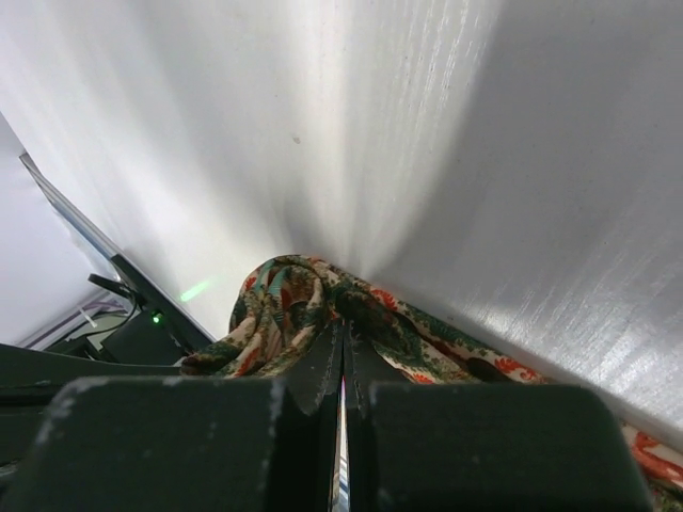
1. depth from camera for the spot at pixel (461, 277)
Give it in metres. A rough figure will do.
Around 0.12 m.
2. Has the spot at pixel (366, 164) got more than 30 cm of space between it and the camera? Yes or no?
no
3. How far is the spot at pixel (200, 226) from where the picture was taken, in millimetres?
Maybe 241 mm.
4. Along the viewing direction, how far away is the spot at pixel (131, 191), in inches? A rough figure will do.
11 in.
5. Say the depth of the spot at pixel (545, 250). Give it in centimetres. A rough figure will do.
The spot at pixel (545, 250) sits about 9 cm away.
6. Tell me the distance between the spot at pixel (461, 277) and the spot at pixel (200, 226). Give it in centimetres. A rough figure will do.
Straight line: 17 cm.
